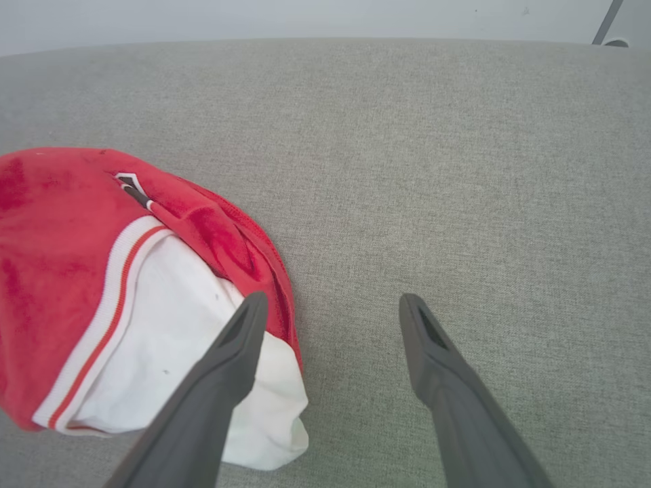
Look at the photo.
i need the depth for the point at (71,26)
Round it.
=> ~59 centimeters
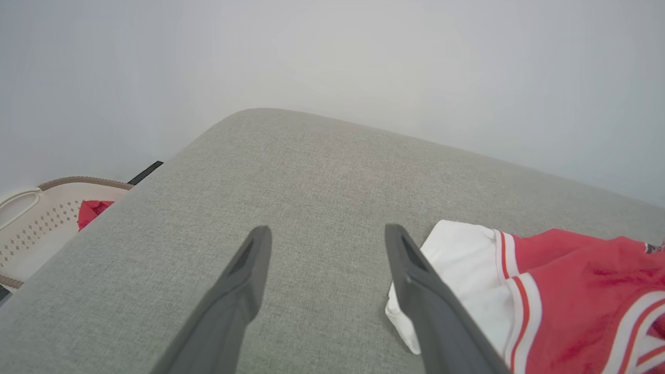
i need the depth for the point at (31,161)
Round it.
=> ~54 centimeters
